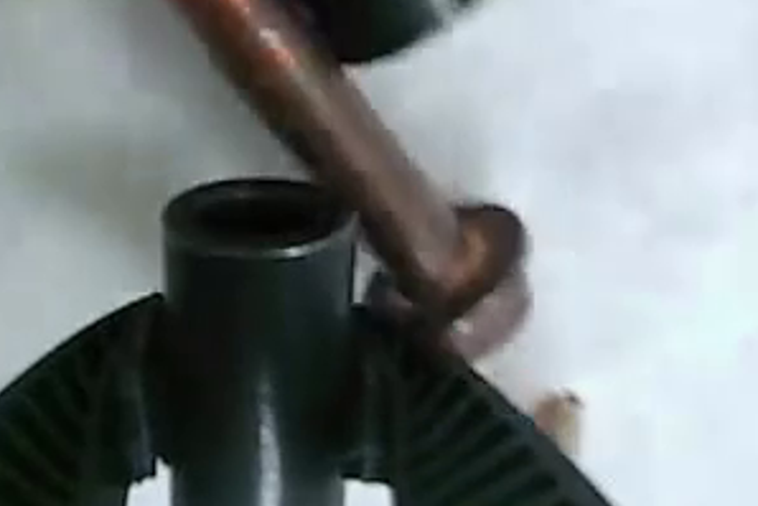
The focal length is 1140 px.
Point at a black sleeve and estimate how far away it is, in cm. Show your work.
Position in the image: (258, 367)
Endpoints: (149, 363), (352, 381)
Size in pixels = sqrt((352 - 149)^2 + (381 - 363)^2) = 204 px
Physical size: about 2.2 cm
Distance from the camera = focal length * physical size / size in pixels = 1140 * 2.2 / 204 = 12.3 cm
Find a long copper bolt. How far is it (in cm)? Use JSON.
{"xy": [268, 59], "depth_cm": 11.3}
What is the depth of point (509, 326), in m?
0.132
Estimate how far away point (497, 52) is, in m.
0.126
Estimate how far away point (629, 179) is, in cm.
13.1
